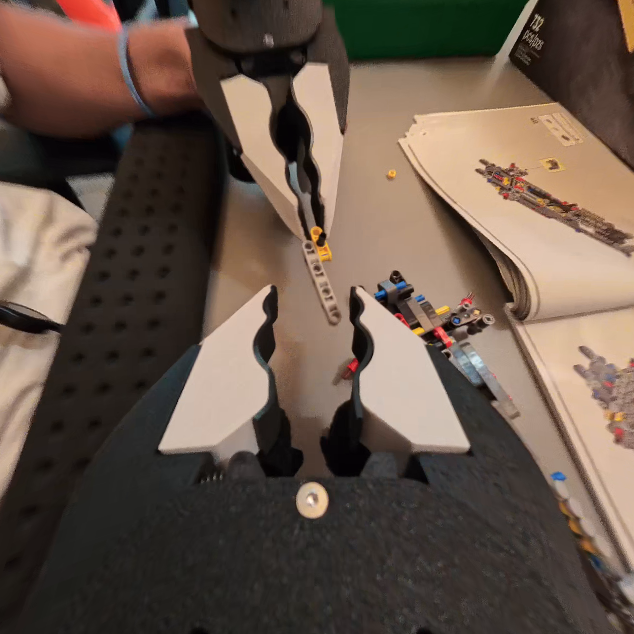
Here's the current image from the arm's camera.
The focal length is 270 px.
Guess how far the surface at (159, 330) is from the lens. Measure in m.
About 0.187 metres.
Guess how far the surface at (582, 344) is from the lens. Measure in m.
About 0.197 metres.
Guess how far the surface at (488, 317) is from the lens. Measure in m.
About 0.182 metres.
Guess how far the surface at (349, 498) is from the lens. Measure in m.
About 0.050 metres.
Guess how far the surface at (8, 160) is from the lens. Measure in m.
About 0.308 metres.
Guess how far the surface at (319, 530) is from the lens. Measure in m.
About 0.046 metres.
Where along the depth axis is the surface at (374, 57), counting from the camera? Measure in m.
About 0.362 metres.
How distant is the surface at (319, 530) from the surface at (349, 498)? Measure in m.
About 0.007 metres.
